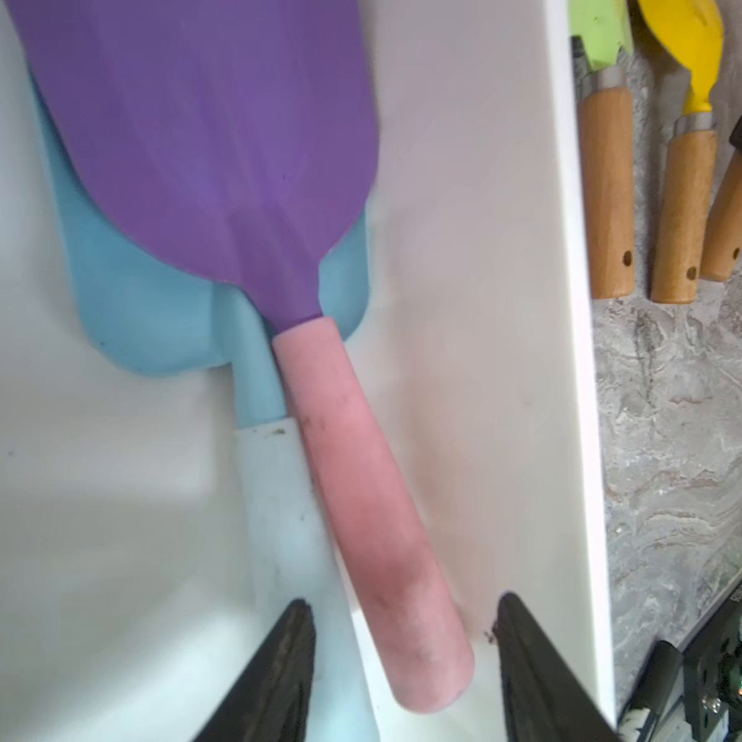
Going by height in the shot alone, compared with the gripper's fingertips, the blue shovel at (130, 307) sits higher.
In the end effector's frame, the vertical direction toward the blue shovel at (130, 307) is up.
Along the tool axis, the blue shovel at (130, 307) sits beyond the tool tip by 1.0in.
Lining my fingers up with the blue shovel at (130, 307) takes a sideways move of 2.4in to the left.
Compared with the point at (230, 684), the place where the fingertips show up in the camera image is higher.
